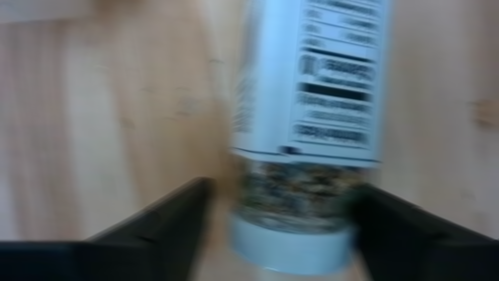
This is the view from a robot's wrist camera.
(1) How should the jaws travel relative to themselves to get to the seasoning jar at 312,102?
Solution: It's 0.007 metres to the right, 0.041 metres up and 0.025 metres back.
